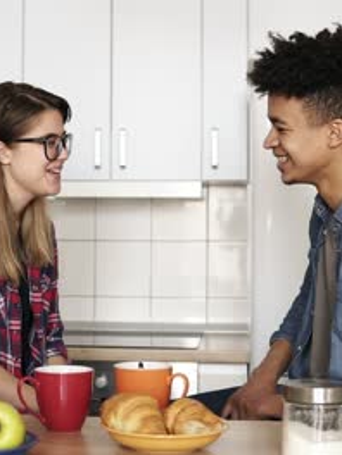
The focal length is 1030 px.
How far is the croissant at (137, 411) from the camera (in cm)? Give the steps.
Opposite edges: (100, 411), (163, 415)
Actual size ≈ 9.6 cm
Size in the image = √((163 − 100)² + (415 − 411)²) = 63 px
Distance = focal length × actual size ÷ size in the image = 1030 × 9.6 ÷ 63 = 157.0 cm
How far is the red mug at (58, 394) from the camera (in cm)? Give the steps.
Opposite edges: (23, 381), (93, 381)
Actual size ≈ 11.4 cm
Size in the image = 93 − 23 = 70 px
Distance = focal length × actual size ÷ size in the image = 1030 × 11.4 ÷ 70 = 167.7 cm
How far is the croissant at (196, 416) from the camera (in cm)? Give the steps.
Opposite edges: (164, 418), (221, 418)
Actual size ≈ 8.6 cm
Size in the image = 221 − 164 = 57 px
Distance = focal length × actual size ÷ size in the image = 1030 × 8.6 ÷ 57 = 155.4 cm
